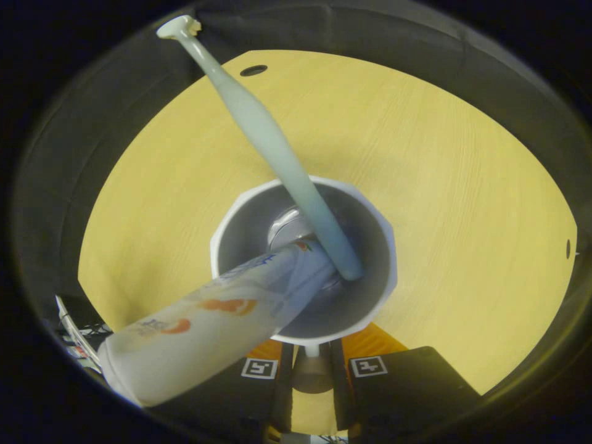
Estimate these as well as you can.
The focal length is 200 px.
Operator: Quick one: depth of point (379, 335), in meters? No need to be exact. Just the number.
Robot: 0.08
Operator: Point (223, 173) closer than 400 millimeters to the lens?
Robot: Yes
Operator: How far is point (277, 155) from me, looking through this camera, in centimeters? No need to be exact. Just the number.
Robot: 7
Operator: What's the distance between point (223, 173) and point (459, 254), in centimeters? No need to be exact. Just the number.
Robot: 27
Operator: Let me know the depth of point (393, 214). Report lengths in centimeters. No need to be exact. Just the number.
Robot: 17
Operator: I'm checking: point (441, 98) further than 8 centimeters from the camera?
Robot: Yes
